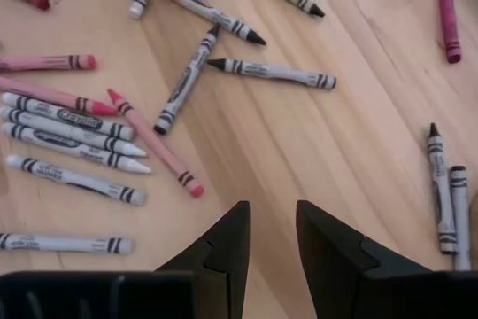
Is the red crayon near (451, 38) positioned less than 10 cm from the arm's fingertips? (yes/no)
No
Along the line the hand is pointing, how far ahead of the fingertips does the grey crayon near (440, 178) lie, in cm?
I'd say 7.9 cm.
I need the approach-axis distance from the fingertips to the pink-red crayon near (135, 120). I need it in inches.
The pink-red crayon near (135, 120): 3.3 in.
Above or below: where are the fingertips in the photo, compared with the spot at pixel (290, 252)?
In the photo, the fingertips are above the spot at pixel (290, 252).
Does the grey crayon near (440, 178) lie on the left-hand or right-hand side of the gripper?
Going by the photo, right.
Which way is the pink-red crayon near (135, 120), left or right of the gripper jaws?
Looks like left.
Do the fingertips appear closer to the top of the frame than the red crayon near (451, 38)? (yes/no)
No.
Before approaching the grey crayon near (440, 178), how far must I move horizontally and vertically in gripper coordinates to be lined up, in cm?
Move 11.7 cm to the right and 2.2 cm down.
